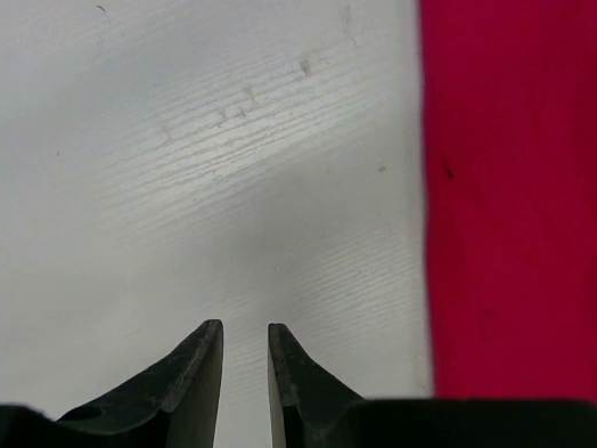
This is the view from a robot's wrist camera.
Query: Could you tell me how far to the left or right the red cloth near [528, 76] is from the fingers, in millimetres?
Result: 131 millimetres right
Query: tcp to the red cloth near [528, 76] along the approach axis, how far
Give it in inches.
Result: 4.9 inches
